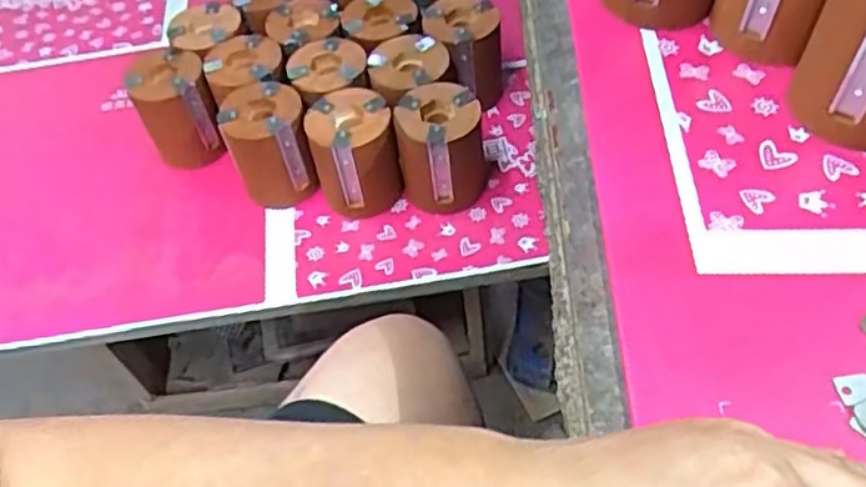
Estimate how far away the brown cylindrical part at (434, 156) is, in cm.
71.8
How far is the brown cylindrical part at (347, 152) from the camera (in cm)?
72.7
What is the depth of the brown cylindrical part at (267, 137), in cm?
74.2
